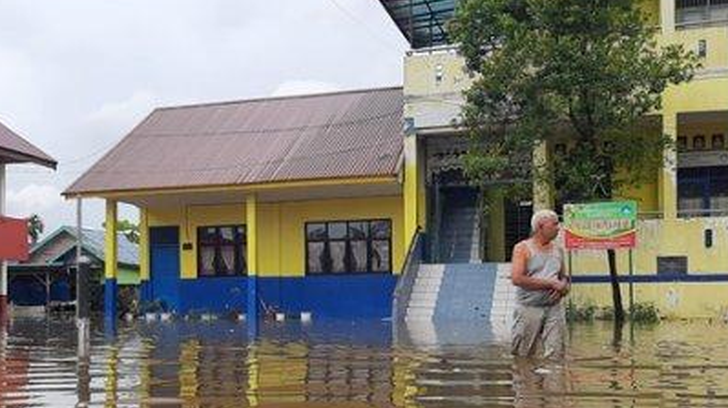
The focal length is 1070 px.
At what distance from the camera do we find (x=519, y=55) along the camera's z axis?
886 inches

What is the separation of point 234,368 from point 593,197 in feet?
48.4

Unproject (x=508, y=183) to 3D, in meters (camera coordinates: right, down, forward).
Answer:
(3.26, -0.48, 24.76)

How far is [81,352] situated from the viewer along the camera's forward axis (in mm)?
12521

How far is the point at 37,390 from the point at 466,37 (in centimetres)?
1729

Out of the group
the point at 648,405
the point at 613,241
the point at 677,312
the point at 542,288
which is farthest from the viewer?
the point at 677,312

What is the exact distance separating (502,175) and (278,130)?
31.3ft

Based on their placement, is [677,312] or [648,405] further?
[677,312]

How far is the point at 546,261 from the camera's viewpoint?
884cm

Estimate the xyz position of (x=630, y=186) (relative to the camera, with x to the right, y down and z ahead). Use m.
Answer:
(6.11, -0.40, 25.29)

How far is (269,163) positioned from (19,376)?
20410mm

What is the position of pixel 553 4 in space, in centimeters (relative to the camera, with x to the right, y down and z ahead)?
(382, -404, 2202)

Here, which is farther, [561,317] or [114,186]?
[114,186]

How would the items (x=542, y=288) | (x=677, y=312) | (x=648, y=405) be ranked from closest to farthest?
(x=648, y=405), (x=542, y=288), (x=677, y=312)

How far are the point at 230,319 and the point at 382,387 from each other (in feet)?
70.5

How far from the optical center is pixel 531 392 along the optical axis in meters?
6.93

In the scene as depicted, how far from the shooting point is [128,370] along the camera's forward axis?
949 cm

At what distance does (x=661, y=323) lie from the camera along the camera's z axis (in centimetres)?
2235

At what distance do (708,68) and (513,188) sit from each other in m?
5.09

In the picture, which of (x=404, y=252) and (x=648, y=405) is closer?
(x=648, y=405)

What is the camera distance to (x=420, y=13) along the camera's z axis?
31.1 m

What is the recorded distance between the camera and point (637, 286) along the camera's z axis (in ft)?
80.6

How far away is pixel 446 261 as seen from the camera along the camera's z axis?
93.3 ft
